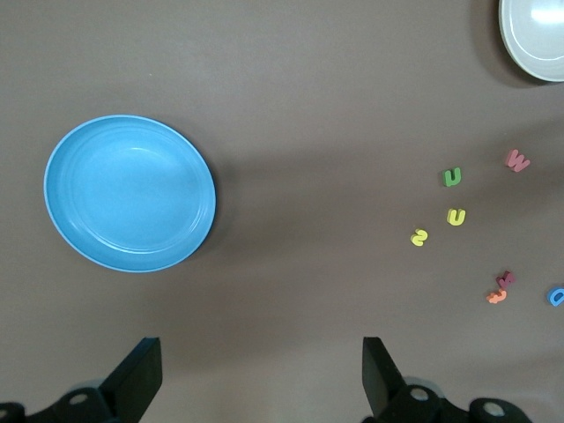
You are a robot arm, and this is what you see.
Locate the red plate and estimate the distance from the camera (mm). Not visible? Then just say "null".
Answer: null
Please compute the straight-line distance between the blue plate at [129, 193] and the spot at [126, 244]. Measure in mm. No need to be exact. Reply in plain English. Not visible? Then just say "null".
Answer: Measured in 3D, the distance from the blue plate at [129, 193] to the spot at [126, 244] is 69 mm.
